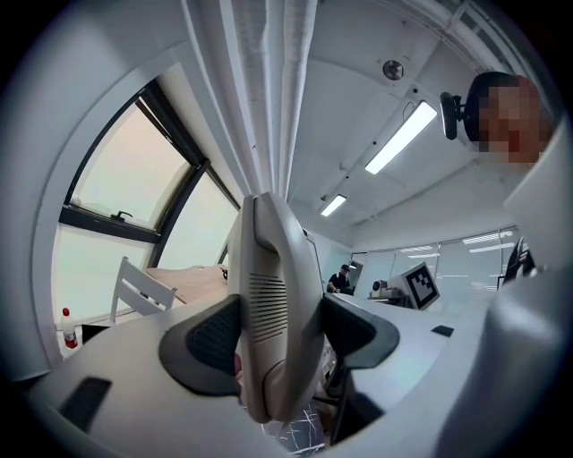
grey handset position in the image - [268, 294]
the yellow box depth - Not in view.
